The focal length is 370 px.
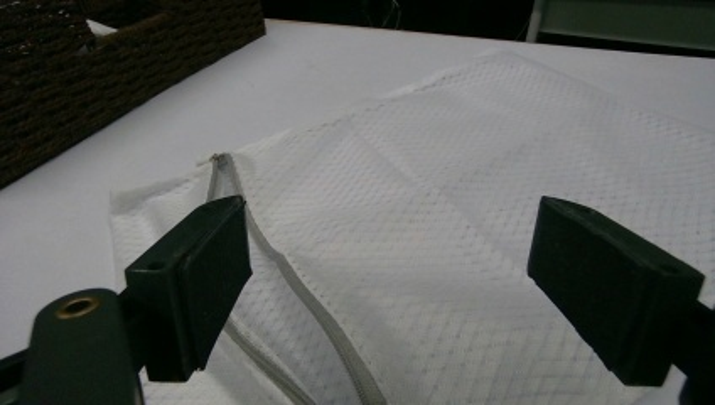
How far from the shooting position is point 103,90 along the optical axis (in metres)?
0.348

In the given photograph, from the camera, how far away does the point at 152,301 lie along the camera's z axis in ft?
0.210

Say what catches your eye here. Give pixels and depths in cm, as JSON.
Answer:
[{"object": "bag", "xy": [473, 152], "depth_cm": 26.5}]

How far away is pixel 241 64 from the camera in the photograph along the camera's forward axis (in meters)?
0.440

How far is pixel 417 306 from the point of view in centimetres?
17.8

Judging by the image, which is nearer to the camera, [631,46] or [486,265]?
[486,265]

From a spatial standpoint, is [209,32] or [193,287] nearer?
[193,287]

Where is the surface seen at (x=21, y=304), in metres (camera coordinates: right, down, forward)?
(-0.196, 0.060, 0.212)

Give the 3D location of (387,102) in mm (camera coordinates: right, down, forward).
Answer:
(27, -90, 330)

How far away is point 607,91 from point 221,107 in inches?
13.96

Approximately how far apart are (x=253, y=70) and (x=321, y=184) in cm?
24.1

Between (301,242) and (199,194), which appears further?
(199,194)

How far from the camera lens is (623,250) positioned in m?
0.069

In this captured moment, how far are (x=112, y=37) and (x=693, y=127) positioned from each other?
489 mm

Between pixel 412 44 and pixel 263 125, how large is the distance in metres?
0.216

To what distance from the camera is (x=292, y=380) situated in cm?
16.2

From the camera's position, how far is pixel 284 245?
0.218 metres

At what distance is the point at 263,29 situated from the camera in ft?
1.653
